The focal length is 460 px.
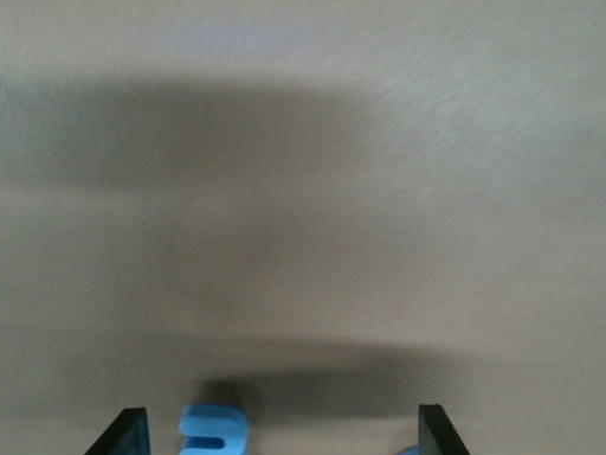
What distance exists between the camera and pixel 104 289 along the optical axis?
0.163 metres

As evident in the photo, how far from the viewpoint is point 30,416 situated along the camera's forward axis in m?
0.174

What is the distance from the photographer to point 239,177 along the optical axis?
15.4cm

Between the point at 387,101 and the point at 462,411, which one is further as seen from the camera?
the point at 462,411

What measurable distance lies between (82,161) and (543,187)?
154 millimetres

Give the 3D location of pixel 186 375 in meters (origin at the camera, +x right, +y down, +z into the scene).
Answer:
(-0.044, 0.055, 0.170)

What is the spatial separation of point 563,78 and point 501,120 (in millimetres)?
23

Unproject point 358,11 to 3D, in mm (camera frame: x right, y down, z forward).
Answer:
(17, -66, 142)

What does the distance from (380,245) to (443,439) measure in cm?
6.4

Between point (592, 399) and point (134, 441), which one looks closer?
point (134, 441)

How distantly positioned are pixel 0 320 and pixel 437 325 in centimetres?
15.8

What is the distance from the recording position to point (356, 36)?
0.470ft

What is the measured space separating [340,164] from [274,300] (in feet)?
0.175

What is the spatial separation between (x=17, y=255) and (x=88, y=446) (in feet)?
0.261

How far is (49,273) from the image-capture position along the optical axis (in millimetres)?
162

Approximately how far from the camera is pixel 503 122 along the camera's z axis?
0.148 m

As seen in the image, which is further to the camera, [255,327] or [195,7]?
[255,327]

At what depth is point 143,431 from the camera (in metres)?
0.144

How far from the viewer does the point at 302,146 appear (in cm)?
15.1

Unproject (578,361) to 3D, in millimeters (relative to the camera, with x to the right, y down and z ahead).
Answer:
(103, 50, 166)

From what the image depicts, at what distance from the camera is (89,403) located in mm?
173
